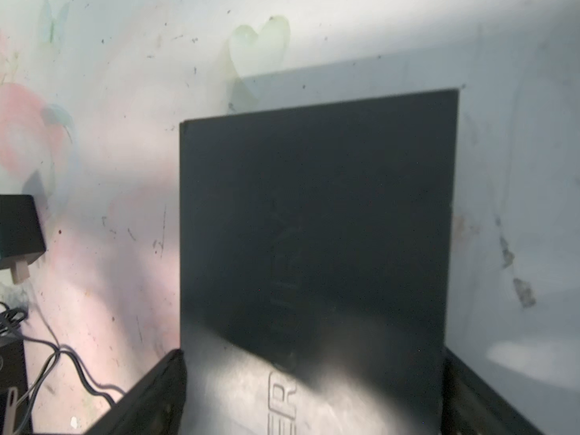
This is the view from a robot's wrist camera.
Is the power adapter found on the right side of the jaws from the camera's view? Return a boolean.
=> false
From the fingertips, how far forward (along the gripper axis) is the power adapter? Round it.
=> 12 centimeters
